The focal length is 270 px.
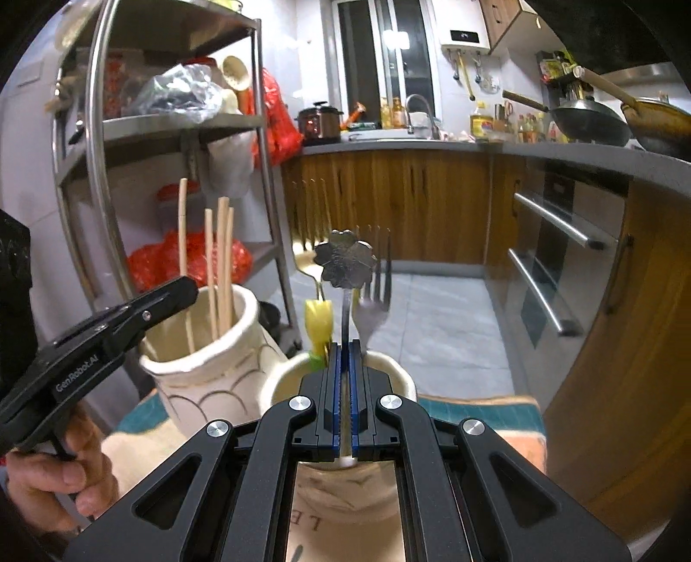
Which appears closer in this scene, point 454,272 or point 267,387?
point 267,387

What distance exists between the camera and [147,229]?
0.687 metres

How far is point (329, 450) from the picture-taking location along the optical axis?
0.066m

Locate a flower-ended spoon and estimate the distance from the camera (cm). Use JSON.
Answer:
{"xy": [346, 260], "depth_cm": 13.0}

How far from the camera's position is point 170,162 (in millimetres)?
729

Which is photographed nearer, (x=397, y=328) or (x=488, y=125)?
(x=397, y=328)

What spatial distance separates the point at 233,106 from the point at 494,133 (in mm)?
1396

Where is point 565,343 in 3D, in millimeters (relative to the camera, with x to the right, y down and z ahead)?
(519, 133, 457)

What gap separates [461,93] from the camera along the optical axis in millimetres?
1376

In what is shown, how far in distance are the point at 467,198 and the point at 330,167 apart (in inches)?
30.71

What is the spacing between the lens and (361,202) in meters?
1.453

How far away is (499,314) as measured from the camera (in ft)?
3.569

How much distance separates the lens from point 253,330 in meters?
0.132

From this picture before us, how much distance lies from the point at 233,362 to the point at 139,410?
260mm

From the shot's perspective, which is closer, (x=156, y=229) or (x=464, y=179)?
(x=156, y=229)

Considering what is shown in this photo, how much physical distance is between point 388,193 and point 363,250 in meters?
1.367

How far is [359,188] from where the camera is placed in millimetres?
1416

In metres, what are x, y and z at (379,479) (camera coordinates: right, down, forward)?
(0.017, 0.095, 0.106)
